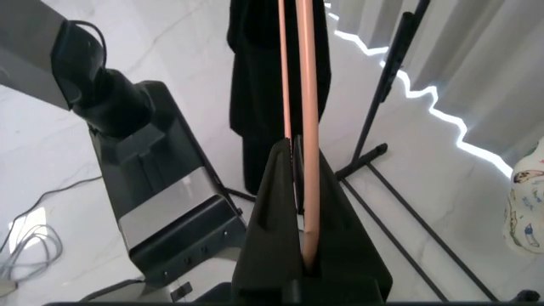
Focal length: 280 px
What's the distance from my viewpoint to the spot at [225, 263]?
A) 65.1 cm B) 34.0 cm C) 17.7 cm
B
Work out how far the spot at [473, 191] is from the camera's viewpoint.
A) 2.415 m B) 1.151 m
B
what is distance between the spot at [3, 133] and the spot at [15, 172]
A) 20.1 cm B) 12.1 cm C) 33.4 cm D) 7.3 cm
C
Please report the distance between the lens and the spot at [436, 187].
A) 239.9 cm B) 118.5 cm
B
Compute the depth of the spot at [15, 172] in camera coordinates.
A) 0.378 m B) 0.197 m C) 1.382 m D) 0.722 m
C
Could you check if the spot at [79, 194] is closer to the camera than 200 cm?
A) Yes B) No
A
